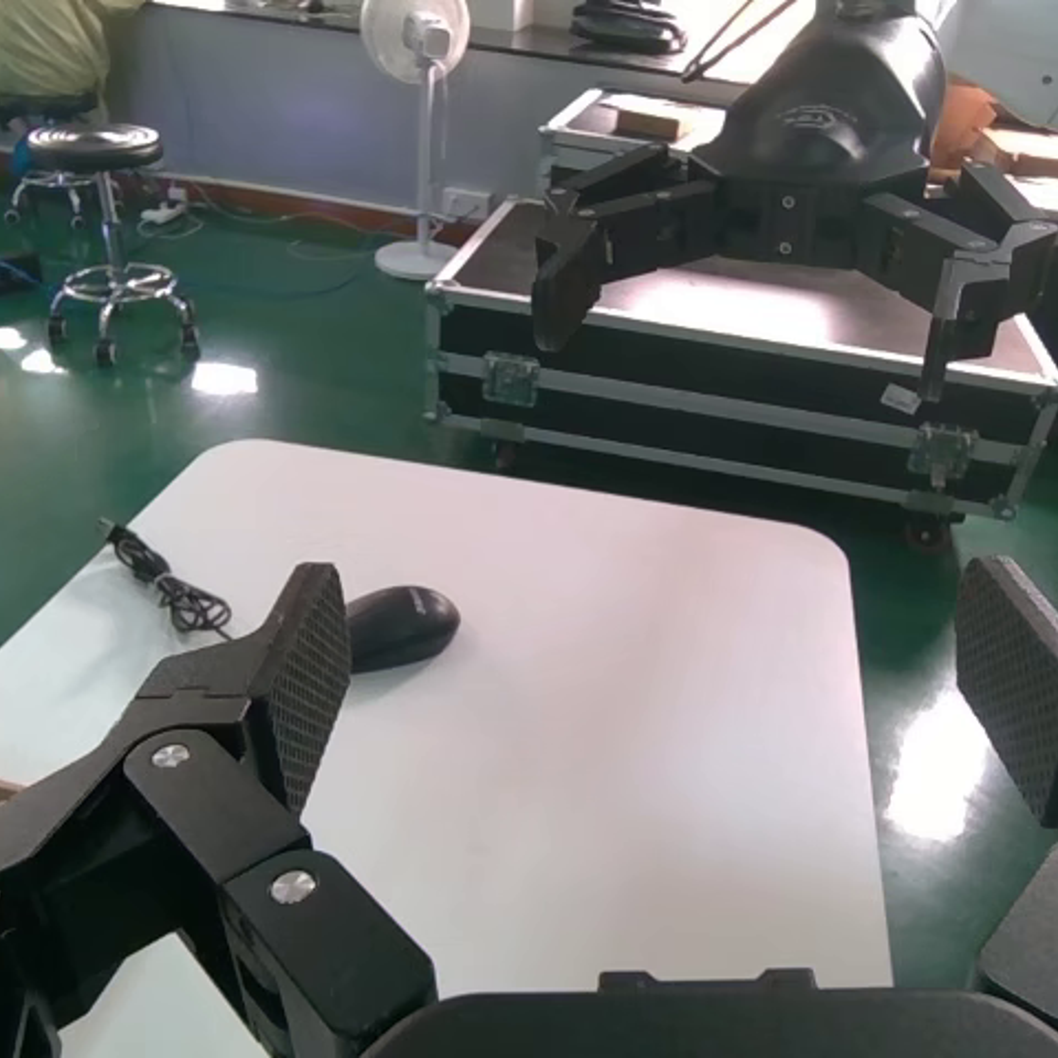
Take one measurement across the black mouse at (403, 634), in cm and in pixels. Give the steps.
Real span ~ 5.2 cm
Opposite edges: (397, 588), (408, 664)
Span in pixels = sqrt((408 - 397)**2 + (664 - 588)**2) = 77 px
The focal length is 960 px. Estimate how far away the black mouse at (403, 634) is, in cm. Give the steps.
Distance from the camera = focal length * real span / span in pixels = 960 * 5.2 / 77 = 64.8 cm
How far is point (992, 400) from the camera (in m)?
1.767
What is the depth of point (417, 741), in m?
0.590
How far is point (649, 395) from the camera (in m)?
1.922
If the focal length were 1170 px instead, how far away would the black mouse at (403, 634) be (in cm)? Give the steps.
Distance from the camera = focal length * real span / span in pixels = 1170 * 5.2 / 77 = 79.0 cm
